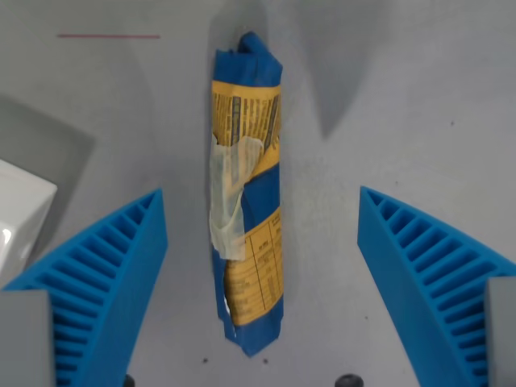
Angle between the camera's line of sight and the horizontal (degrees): 66 degrees
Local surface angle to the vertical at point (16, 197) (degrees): 2 degrees
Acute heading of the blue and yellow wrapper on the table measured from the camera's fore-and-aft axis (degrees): 1 degree
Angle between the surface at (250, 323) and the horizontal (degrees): 25 degrees
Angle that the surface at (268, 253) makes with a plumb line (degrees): 39 degrees
